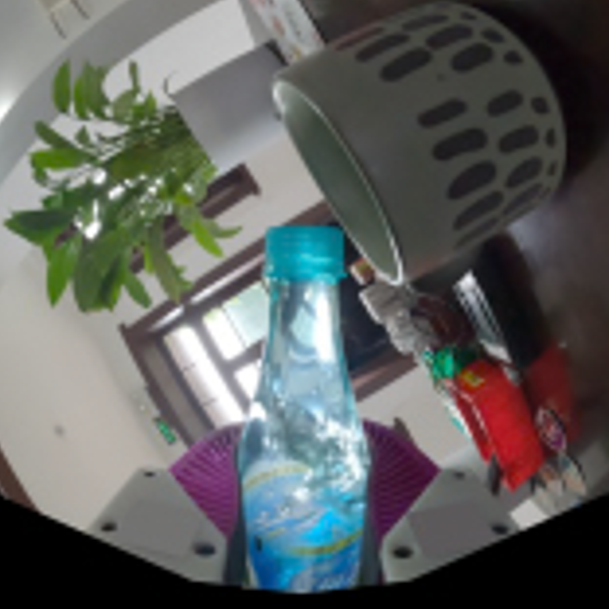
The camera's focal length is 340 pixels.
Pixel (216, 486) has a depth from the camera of 0.09 meters.
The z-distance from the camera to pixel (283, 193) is 3.51 meters.
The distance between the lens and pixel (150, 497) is 0.07 meters.
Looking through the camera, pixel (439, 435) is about 3.32 meters away.
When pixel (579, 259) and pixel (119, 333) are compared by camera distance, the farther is pixel (119, 333).
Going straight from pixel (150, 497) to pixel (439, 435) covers 3.83 meters.
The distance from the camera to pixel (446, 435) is 3.33 meters.
